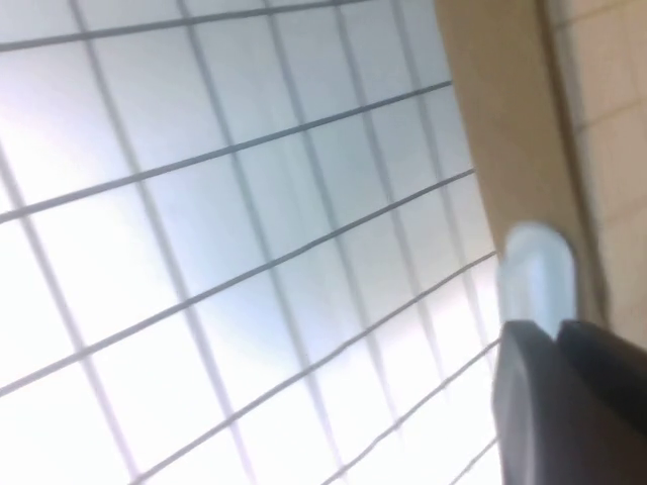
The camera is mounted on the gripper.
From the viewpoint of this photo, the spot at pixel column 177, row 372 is 31.8 cm away.
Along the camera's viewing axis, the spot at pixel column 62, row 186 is 28.4 cm out.
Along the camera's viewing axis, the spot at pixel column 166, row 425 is 31.4 cm out.
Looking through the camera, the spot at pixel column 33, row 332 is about 27.7 cm away.
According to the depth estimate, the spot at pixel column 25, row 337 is 27.6 cm from the camera.
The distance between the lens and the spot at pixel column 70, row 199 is 28.7 cm.
